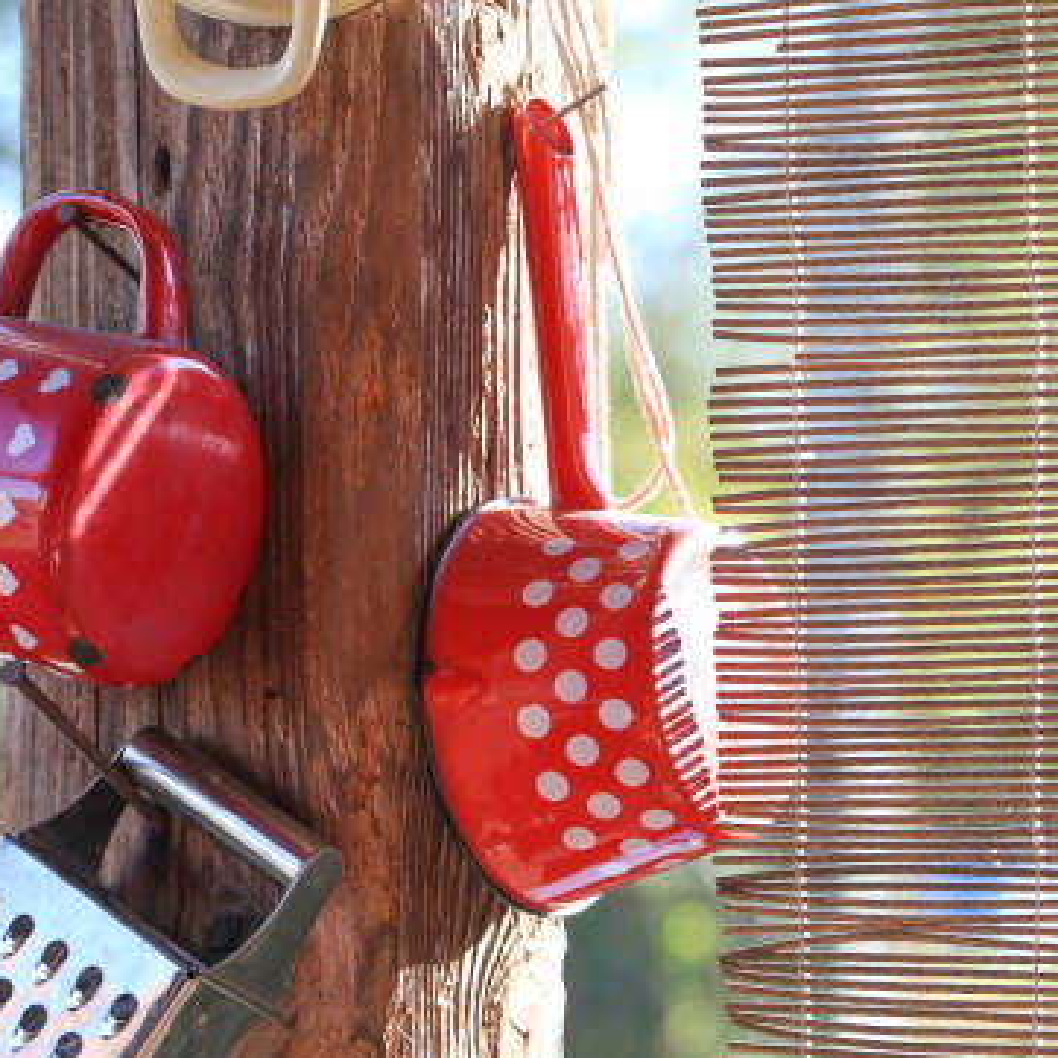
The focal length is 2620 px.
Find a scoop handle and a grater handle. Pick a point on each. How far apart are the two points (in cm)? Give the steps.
Scoop handle: at (556, 302), depth ≈ 72.8 cm
Grater handle: at (217, 805), depth ≈ 72.2 cm
Difference in the image plane ≈ 16.8 cm
Depth difference = 72.8 - 72.2 = 0.6 cm
Straight-line distance = sqrt(difference in the image plane^2 + depth difference^2) = sqrt(16.8^2 + 0.6^2) = 16.8 cm
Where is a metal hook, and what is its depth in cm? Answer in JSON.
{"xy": [80, 743], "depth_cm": 72.2}
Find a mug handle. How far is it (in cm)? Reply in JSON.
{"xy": [106, 214], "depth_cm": 70.7}
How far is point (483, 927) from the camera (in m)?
0.744
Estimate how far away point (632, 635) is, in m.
0.694
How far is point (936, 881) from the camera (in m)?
0.671
